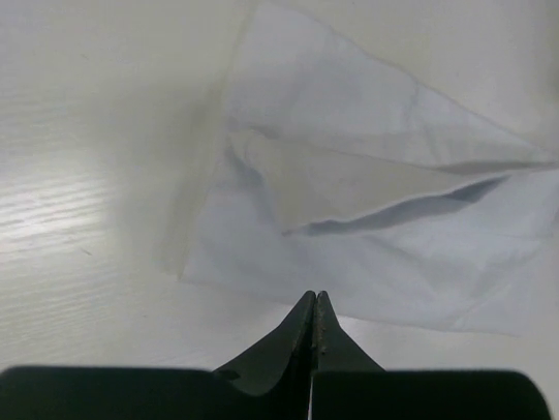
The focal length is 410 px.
Does the white garment at (416, 252) measure less than 8 centimetres from side to side? True or false?
false
